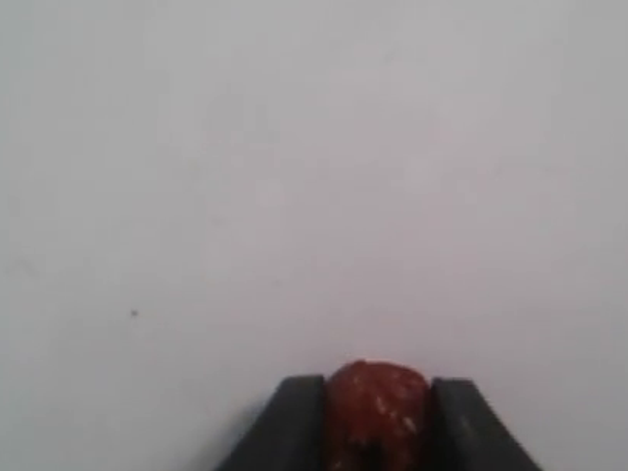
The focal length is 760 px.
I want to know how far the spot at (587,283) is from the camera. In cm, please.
12.6cm.

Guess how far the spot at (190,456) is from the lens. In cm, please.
13.4cm.

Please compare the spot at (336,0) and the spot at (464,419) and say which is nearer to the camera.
The spot at (464,419).

